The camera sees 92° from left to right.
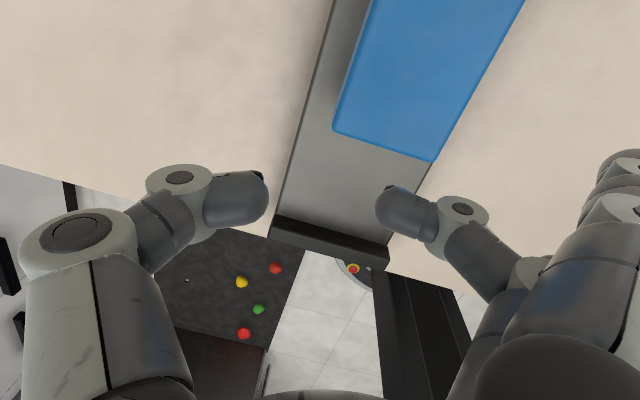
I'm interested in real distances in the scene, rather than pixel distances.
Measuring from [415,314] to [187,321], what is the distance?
144.7 centimetres

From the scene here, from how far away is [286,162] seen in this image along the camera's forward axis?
1.312ft

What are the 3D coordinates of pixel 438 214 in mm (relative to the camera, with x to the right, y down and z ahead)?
(49, 6, 128)

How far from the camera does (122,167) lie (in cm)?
42.0

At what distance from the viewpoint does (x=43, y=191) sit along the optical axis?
46.37 inches

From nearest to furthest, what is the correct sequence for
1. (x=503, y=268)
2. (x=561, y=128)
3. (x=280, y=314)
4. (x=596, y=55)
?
(x=503, y=268) < (x=596, y=55) < (x=561, y=128) < (x=280, y=314)

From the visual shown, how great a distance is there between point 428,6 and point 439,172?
0.219m

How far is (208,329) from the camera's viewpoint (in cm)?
180.5

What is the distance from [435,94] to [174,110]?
11.77 inches

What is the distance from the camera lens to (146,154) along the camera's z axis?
40.7 cm

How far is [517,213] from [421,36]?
30.7 cm

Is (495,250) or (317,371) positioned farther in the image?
(317,371)

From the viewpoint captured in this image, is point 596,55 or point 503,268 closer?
point 503,268

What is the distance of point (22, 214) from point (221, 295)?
889 mm

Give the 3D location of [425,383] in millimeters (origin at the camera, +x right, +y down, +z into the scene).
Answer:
(233, 405, 678)

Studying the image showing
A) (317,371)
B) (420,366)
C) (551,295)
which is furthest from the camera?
(317,371)

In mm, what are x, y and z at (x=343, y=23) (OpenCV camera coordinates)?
(22, -163, 283)

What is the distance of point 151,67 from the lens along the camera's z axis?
349 mm

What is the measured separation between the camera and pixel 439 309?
2.887 ft

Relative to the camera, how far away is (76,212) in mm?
100

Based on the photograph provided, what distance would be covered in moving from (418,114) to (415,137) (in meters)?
0.020

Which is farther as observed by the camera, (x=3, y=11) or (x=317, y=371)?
(x=317, y=371)

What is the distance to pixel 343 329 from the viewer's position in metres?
1.741
